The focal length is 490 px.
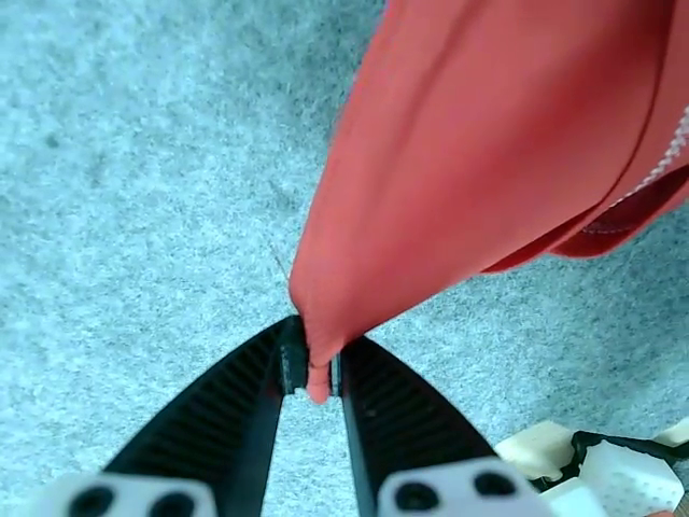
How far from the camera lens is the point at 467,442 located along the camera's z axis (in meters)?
0.09

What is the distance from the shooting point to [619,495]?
0.25 metres

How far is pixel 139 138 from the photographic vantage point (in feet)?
0.50

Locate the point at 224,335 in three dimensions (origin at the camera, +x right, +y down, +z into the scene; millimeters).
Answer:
(-43, 32, 194)

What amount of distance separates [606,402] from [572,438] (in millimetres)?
30

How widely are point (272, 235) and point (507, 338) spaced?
0.361 feet

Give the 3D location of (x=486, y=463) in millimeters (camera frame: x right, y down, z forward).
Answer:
(25, 35, 81)

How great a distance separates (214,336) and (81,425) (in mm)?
77

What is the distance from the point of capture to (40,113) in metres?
0.15

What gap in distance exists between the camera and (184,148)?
15.5 cm

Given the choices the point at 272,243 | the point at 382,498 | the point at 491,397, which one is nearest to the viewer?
the point at 382,498

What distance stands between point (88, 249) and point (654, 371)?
24.7 cm

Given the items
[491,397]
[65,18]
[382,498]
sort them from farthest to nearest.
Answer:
[491,397] > [65,18] > [382,498]

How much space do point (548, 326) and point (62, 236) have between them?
0.625ft

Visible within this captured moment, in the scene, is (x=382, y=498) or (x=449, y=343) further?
(x=449, y=343)

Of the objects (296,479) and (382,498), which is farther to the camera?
(296,479)

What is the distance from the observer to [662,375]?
0.23m

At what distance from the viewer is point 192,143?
0.508 ft

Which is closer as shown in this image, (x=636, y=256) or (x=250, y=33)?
(x=250, y=33)

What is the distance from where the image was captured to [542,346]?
21.3 cm

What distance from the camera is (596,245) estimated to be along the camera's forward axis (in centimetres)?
17.6

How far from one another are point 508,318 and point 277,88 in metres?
0.13

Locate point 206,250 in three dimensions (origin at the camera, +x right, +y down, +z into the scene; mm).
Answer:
(-45, -1, 175)
